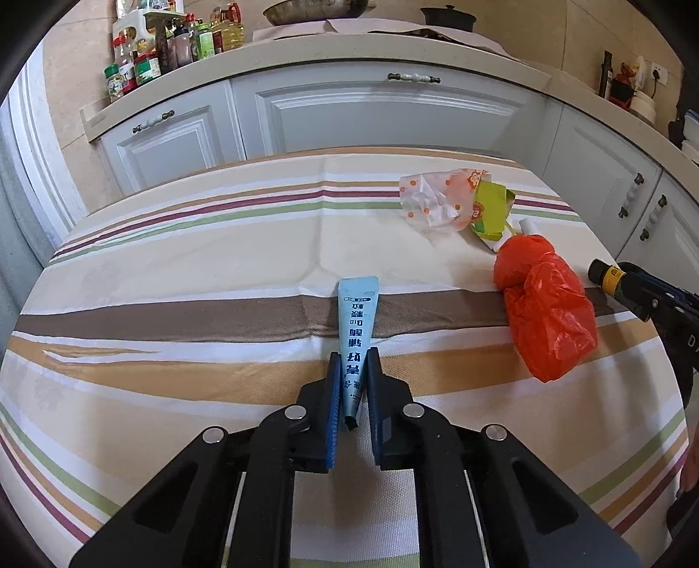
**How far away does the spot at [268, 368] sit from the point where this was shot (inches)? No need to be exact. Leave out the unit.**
5

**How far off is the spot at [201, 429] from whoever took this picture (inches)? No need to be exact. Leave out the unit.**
4

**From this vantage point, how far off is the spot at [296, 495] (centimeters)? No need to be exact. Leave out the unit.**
9

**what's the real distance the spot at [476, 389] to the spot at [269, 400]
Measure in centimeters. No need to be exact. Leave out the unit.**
10

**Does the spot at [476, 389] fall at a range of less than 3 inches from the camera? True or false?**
False

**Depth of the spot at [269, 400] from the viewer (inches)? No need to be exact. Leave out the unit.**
5

